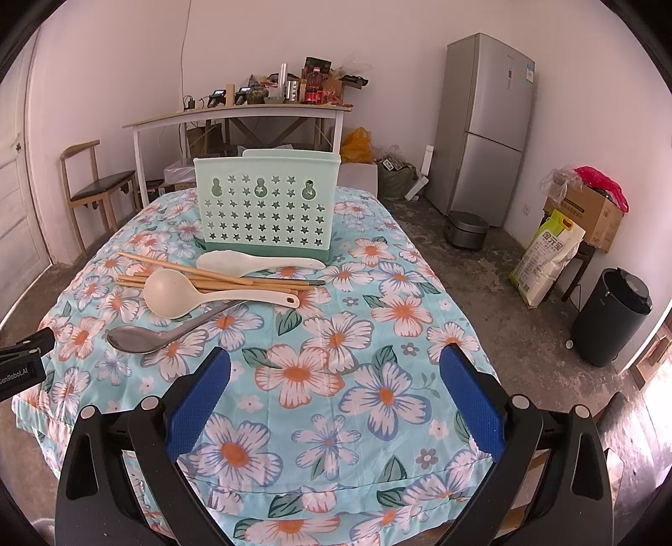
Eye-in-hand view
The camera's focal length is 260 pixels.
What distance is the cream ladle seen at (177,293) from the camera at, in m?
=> approximately 0.245 m
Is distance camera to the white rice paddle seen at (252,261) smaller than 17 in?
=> yes
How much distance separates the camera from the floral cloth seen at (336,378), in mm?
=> approximately 205 mm
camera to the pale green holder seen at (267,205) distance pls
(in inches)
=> approximately 11.9 in
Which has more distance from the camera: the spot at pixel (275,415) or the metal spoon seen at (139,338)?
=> the metal spoon seen at (139,338)
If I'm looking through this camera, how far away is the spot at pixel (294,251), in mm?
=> approximately 341 mm
